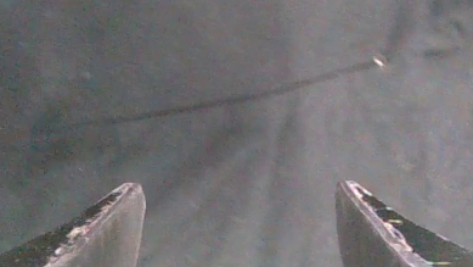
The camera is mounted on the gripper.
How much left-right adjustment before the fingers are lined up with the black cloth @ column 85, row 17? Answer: 4.9 cm to the left
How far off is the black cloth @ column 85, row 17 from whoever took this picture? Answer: 15.3 cm
